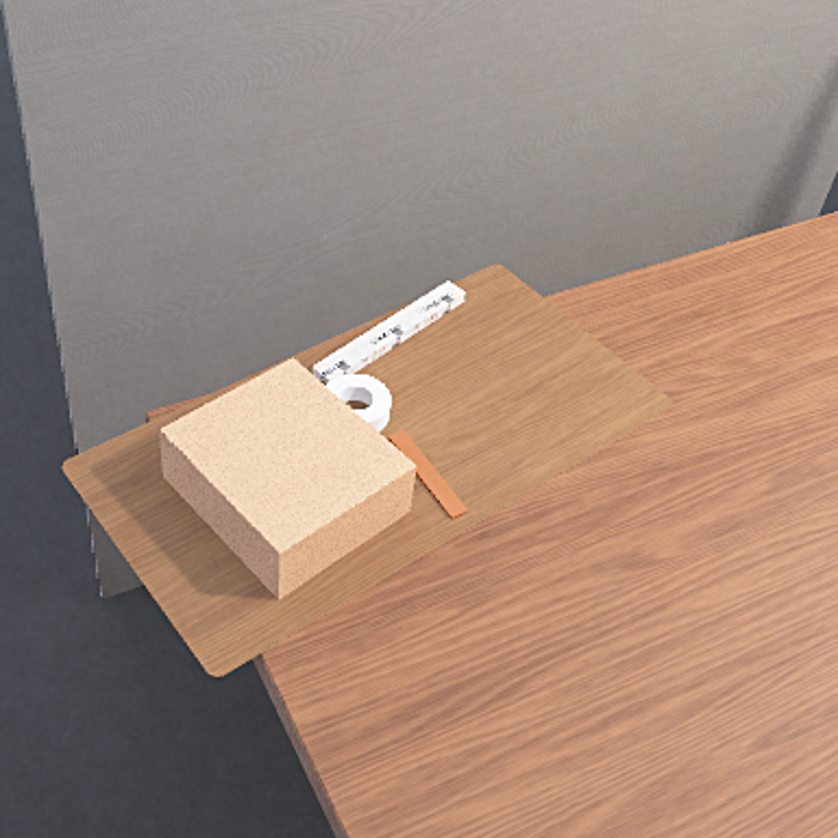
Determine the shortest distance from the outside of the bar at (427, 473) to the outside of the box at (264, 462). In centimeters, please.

2.7cm

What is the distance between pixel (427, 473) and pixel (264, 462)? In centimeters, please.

15.9cm

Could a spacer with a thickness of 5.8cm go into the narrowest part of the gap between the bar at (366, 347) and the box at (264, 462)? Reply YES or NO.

NO

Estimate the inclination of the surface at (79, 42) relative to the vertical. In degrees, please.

0 degrees

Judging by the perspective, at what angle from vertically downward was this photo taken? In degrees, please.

44 degrees

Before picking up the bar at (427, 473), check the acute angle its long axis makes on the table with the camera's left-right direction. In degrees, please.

58 degrees

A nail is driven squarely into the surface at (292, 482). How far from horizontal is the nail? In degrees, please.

90 degrees

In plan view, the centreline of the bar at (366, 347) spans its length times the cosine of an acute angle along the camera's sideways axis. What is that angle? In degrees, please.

47 degrees

